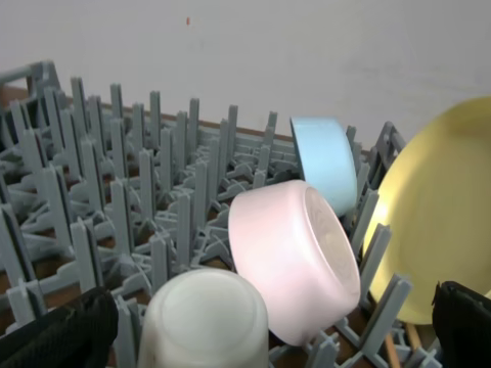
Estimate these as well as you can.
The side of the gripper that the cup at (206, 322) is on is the left.
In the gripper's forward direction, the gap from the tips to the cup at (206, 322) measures 3.5 centimeters.
